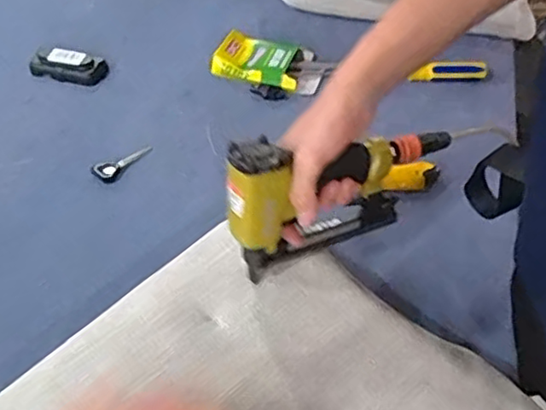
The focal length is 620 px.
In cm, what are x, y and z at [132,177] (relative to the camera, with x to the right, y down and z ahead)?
(-17.6, -3.4, 78.4)

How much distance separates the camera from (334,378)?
1.729ft

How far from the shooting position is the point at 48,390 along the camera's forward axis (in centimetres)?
53.1

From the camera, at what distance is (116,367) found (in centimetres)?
54.3

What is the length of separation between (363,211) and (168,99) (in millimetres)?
376

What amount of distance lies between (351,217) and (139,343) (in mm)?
244

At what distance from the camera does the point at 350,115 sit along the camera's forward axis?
0.534 meters

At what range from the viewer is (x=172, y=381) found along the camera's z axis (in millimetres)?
533

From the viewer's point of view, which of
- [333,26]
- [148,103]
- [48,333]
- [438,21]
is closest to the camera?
[438,21]

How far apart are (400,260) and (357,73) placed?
0.243 meters

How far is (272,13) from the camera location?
1046 millimetres

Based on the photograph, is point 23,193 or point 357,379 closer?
point 357,379

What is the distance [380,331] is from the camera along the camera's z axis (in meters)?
0.560

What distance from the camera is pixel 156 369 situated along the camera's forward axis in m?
0.542

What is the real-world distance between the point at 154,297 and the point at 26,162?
1.049 feet

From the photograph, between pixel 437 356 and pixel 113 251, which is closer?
pixel 437 356

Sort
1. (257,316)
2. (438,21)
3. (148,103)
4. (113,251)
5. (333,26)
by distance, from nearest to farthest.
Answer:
(438,21)
(257,316)
(113,251)
(148,103)
(333,26)

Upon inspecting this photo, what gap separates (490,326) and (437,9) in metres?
0.324

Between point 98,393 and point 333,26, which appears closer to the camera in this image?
point 98,393

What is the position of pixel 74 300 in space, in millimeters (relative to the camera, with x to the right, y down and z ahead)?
(-212, 102, 664)

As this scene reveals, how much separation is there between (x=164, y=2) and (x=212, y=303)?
0.650 m

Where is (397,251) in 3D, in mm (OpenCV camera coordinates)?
(140, 53, 693)

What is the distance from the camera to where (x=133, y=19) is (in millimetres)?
1027
